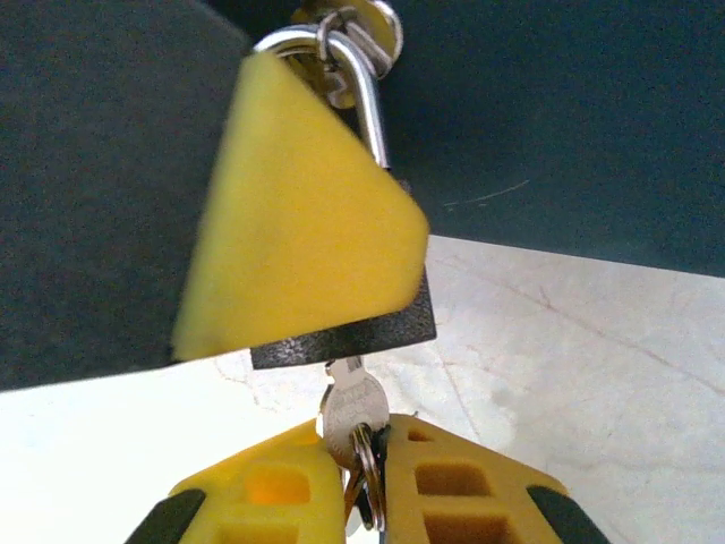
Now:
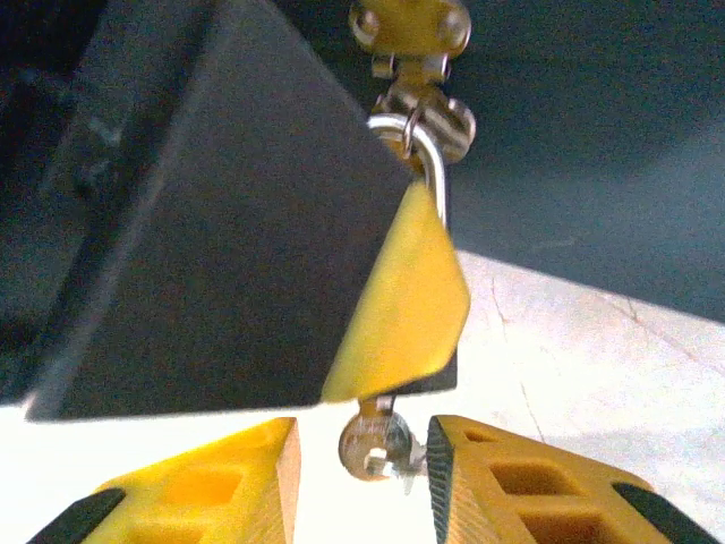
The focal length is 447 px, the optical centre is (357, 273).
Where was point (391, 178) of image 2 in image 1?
moved
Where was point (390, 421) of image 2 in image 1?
moved
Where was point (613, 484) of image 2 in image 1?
on the gripper
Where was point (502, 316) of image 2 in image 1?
hidden
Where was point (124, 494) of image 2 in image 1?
on the gripper
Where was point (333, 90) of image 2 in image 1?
moved
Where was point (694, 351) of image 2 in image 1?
[604, 329]
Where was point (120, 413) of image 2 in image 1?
moved
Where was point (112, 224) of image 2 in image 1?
out of view
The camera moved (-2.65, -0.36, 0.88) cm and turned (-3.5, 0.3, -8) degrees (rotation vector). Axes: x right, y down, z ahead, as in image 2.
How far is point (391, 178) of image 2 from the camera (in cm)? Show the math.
Same point in image 1: it moved, so can't triangulate
Estimated depth ≈ 6.1 cm
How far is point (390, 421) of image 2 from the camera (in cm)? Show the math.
Same point in image 1: it moved, so can't triangulate
Estimated depth ≈ 9.9 cm
